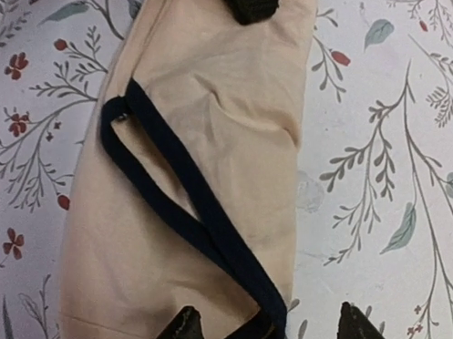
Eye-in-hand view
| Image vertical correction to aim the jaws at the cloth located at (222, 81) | up |
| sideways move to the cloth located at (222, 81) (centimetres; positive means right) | -1.9 |
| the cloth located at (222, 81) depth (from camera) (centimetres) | 11.6 |
